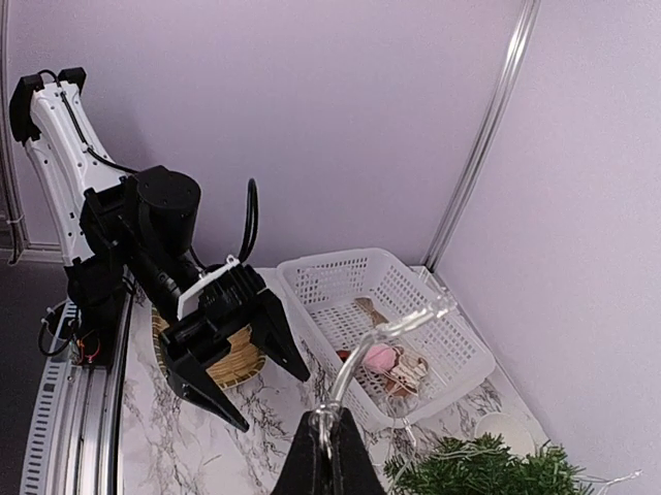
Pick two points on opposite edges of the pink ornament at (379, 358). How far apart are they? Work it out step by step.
Physical size ≈ 5.0 cm
Edges: (373, 372), (387, 345)
Size in pixels = √((387 - 373)² + (372 - 345)²) = 30 px
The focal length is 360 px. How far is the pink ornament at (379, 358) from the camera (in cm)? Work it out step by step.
Distance from the camera = focal length × physical size / size in pixels = 360 × 5.0 / 30 = 60.0 cm
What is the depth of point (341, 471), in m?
0.063
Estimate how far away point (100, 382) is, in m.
0.440
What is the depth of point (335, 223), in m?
0.809
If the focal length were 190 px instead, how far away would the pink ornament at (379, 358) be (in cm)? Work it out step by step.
Distance from the camera = focal length × physical size / size in pixels = 190 × 5.0 / 30 = 31.7 cm
